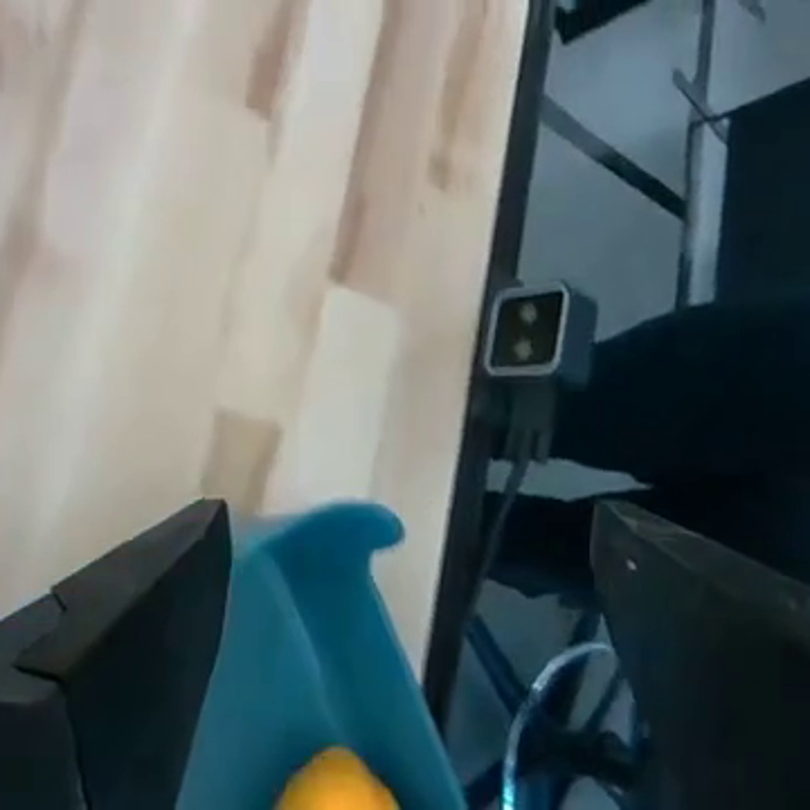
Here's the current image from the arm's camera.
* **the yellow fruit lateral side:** left
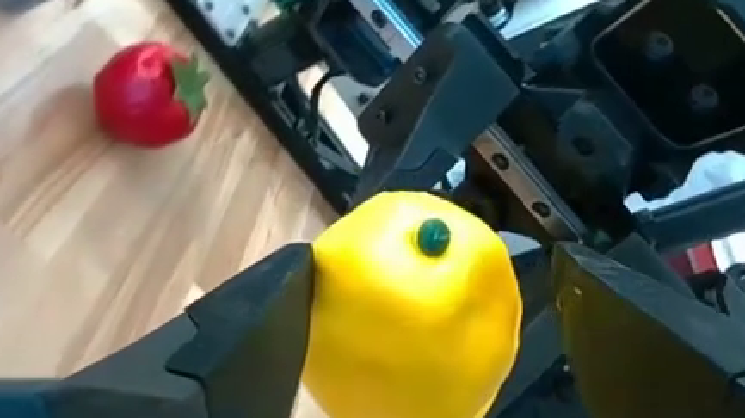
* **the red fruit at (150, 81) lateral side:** left
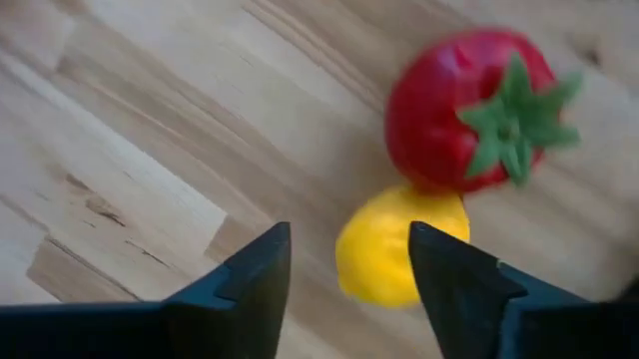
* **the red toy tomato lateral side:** right
